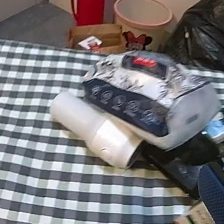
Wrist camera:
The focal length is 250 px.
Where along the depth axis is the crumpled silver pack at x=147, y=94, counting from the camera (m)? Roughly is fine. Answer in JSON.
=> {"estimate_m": 0.21}
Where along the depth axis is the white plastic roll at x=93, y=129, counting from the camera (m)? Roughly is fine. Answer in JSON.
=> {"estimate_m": 0.23}
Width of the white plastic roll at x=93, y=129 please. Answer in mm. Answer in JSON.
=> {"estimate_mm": 33}
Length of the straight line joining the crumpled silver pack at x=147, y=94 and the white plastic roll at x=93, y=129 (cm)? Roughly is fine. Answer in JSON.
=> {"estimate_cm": 6}
